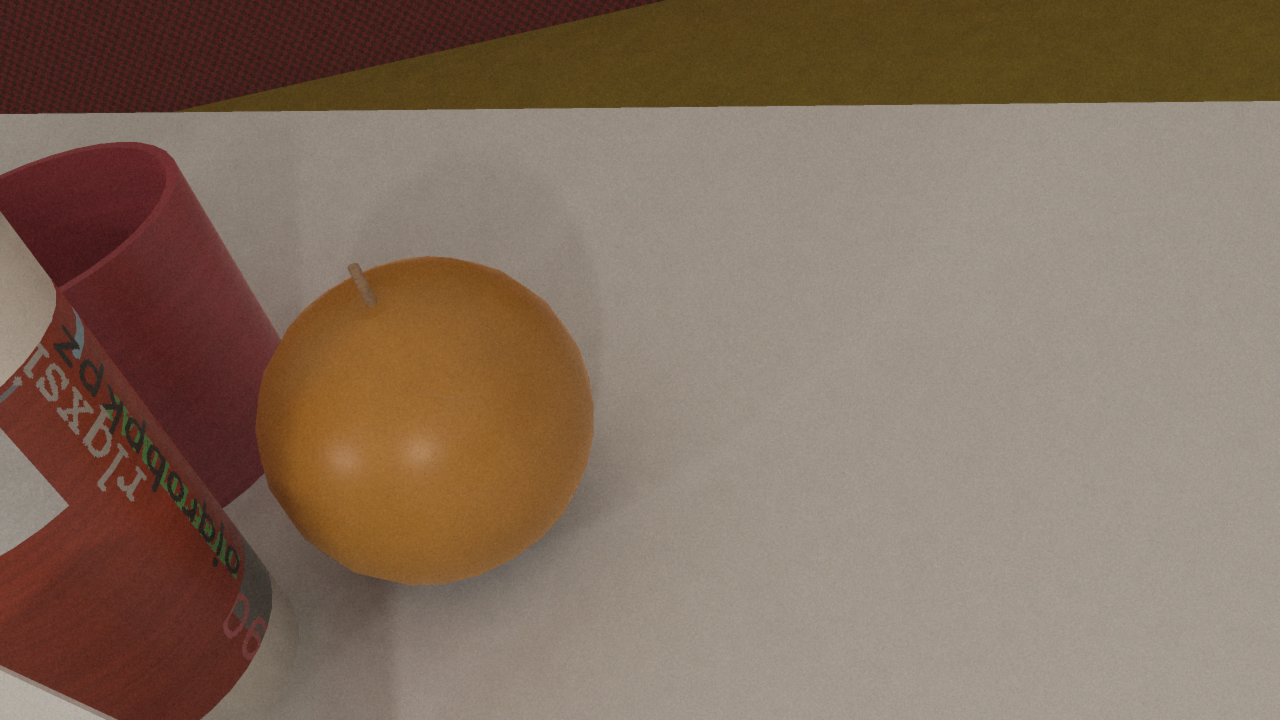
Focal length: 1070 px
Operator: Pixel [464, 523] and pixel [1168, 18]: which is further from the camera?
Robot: Pixel [1168, 18].
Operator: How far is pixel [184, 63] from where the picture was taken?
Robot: Roughly 2886 millimetres.
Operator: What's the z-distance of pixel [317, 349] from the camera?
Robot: Roughly 229 millimetres.
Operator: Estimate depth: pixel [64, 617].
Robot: Roughly 203 millimetres.
